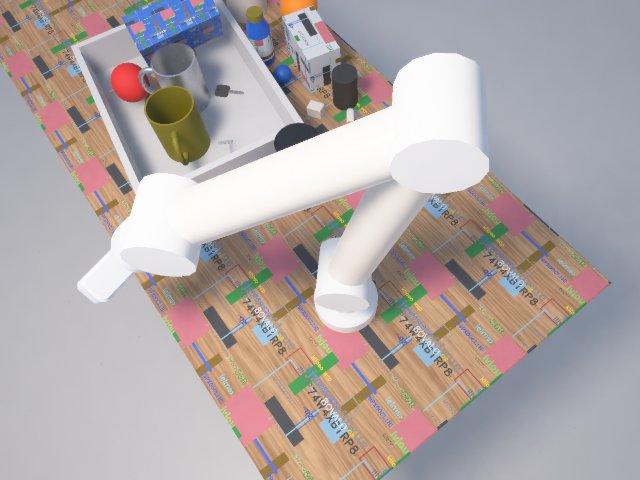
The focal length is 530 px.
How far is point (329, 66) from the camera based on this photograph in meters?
0.977

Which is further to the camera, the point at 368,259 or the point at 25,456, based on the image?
the point at 25,456

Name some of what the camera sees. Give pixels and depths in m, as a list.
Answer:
- mug [176,63]: 0.978 m
- box [311,46]: 0.953 m

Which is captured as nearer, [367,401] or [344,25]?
[367,401]

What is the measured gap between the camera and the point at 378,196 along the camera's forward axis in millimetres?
484

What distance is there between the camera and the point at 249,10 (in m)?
0.957

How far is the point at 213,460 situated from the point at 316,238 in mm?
751

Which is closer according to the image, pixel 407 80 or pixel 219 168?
pixel 407 80

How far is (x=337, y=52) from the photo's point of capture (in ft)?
3.134

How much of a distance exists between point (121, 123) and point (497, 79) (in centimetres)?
128.3

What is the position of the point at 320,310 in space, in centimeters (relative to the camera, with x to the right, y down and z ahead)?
(0.1, 10.5, 78.5)

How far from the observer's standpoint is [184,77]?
916 mm

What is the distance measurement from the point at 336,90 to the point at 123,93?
397mm

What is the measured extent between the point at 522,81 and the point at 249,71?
3.634ft

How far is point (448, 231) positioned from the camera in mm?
865

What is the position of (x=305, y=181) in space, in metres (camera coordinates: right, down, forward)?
(-0.012, -0.048, 0.435)

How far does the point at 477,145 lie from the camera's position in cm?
36.7

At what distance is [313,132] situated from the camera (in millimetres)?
835
